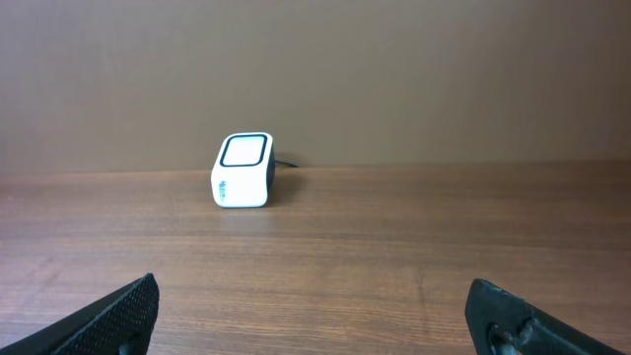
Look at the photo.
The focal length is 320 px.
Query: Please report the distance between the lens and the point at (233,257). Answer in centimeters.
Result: approx. 40 cm
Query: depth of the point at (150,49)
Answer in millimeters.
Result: approx. 578 mm
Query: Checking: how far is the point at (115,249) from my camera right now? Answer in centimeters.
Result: approx. 44 cm
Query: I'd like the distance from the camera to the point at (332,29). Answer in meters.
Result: approx. 0.53 m
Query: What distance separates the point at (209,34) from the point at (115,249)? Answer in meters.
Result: approx. 0.38 m
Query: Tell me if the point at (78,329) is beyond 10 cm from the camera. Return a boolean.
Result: false
